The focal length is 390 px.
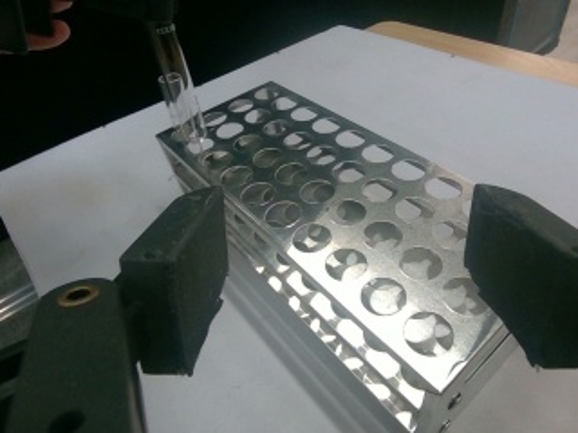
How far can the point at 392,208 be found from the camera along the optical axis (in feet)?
0.635

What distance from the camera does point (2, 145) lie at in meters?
1.001

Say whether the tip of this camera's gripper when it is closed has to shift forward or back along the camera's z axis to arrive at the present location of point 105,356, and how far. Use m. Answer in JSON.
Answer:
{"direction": "back", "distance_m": 0.054}

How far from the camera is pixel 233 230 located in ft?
0.853

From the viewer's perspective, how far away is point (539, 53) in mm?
1689

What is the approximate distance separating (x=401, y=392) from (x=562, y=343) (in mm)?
98

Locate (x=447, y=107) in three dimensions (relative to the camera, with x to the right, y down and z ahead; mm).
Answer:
(161, -112, 389)

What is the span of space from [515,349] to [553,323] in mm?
160

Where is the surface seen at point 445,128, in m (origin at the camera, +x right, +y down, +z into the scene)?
(0.149, -0.083, 0.362)

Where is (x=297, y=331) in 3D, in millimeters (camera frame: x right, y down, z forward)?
(5, 69, 236)

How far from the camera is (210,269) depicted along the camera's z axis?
8.9cm

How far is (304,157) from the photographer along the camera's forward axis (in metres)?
0.235

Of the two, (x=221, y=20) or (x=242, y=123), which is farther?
(x=221, y=20)

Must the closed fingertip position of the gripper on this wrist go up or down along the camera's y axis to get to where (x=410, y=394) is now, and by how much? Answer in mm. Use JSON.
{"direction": "down", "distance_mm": 65}

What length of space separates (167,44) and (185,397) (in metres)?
0.196

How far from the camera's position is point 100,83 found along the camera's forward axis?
3.157 feet

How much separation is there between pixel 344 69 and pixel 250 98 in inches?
8.96

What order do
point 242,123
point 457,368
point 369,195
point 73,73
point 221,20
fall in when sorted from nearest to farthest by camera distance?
point 457,368
point 369,195
point 242,123
point 221,20
point 73,73

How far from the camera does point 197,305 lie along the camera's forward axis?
82 mm

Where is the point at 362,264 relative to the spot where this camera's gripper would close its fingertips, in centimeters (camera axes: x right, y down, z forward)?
(1.5, 1.5, 6.1)

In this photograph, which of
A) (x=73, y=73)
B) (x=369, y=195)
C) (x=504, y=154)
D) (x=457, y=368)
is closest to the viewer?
(x=457, y=368)

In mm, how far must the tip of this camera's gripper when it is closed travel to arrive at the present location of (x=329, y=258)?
68

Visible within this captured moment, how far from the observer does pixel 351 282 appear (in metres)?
0.167

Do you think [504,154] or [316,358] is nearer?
[316,358]

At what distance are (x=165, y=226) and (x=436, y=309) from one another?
0.113 metres

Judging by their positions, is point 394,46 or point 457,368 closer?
point 457,368

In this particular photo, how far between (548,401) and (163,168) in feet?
1.131
